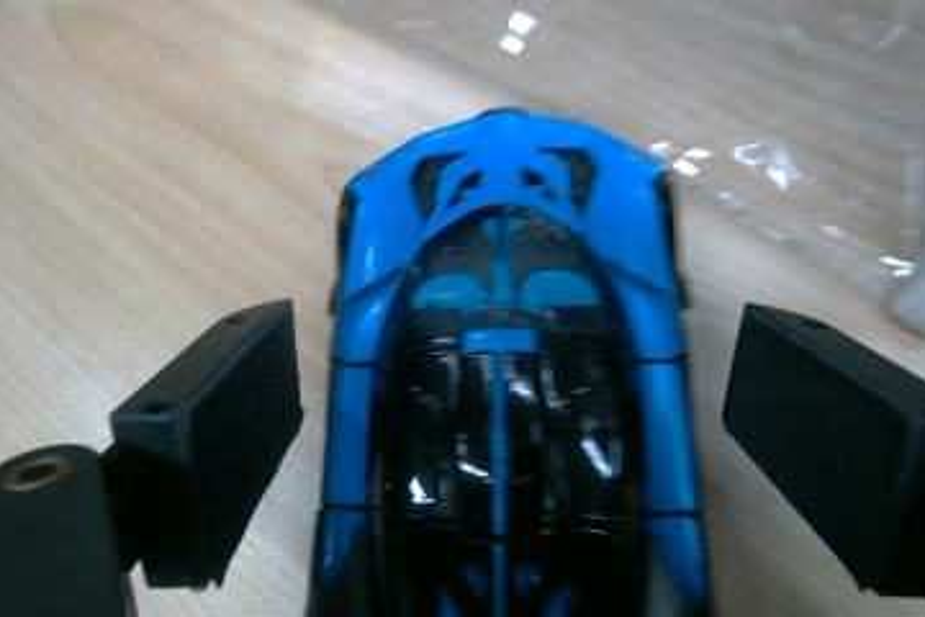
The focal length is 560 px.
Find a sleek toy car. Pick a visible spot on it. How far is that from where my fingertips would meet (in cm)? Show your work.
Where the fingertips would meet: pixel (500, 340), depth ≈ 11.2 cm
Sleek toy car: pixel (512, 494), depth ≈ 8.3 cm
Ahead = object depth − fingertip depth = 8.3 − 11.2 = -2.9 cm
Right of the fingertips ≈ -0.1 cm
Down from the fingertips ≈ 2.1 cm
Distance = √(ahead² + right² + down²) = √((-2.9)² + (-0.1)² + 2.1²) = 3.6 cm
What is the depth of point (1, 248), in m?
0.154
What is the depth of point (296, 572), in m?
0.113
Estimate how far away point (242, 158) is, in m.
0.154
